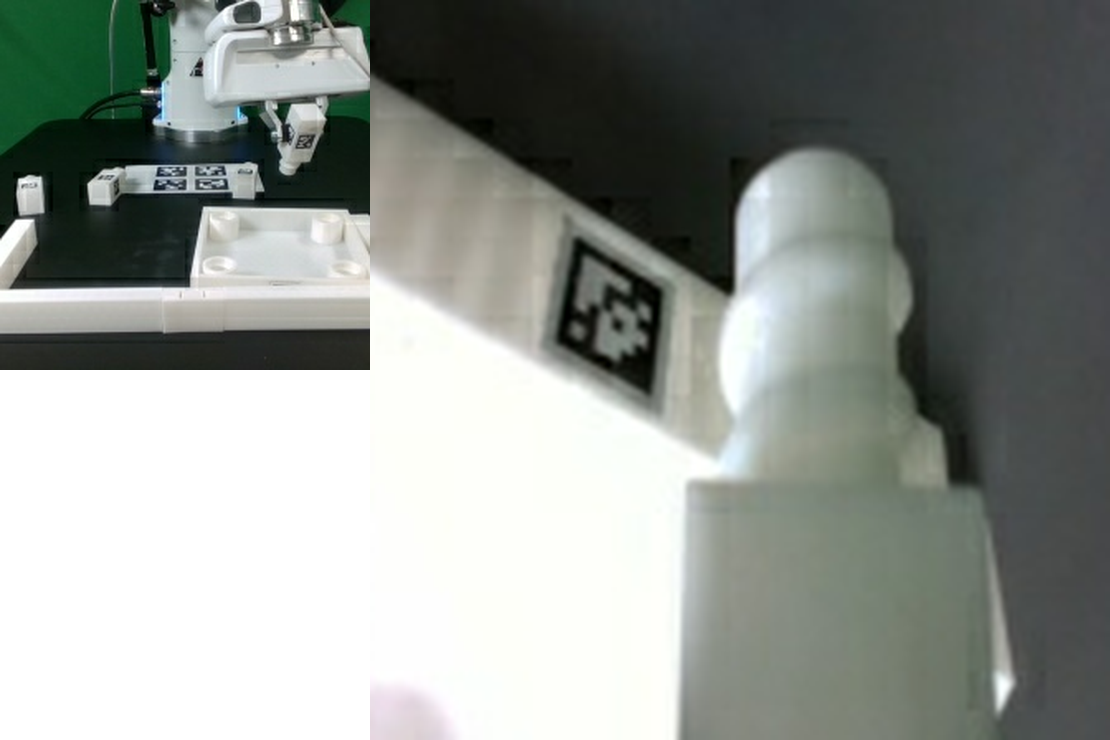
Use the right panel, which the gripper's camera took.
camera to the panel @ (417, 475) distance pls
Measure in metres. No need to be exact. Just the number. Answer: 0.21
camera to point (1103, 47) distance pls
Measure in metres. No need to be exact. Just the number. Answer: 0.16
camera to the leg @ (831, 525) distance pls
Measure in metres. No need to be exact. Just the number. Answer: 0.07
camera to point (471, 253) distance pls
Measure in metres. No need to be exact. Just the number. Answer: 0.16
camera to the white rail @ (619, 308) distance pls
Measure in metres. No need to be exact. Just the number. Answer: 0.17
